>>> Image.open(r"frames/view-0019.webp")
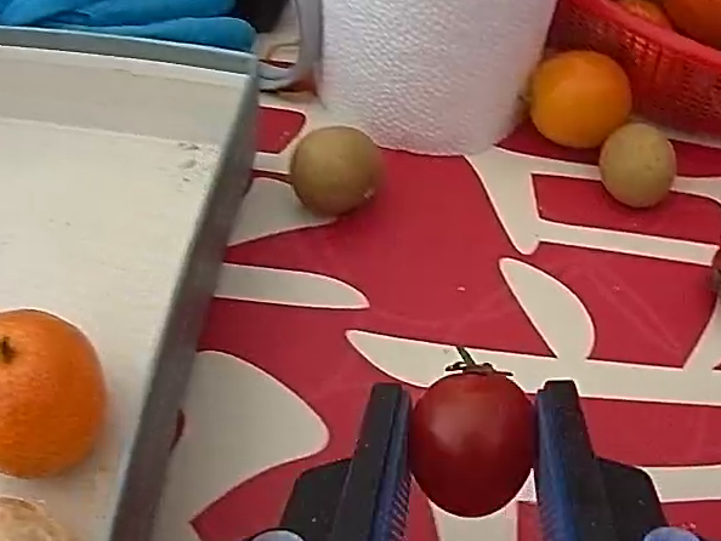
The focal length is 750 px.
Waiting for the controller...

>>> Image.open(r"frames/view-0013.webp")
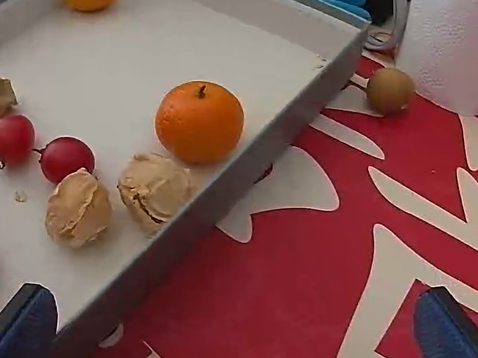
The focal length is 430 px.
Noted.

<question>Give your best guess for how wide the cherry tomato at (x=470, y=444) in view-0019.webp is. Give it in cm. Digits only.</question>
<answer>2.0</answer>
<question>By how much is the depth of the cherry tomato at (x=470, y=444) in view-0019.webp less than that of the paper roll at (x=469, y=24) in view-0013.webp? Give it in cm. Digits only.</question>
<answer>9.2</answer>
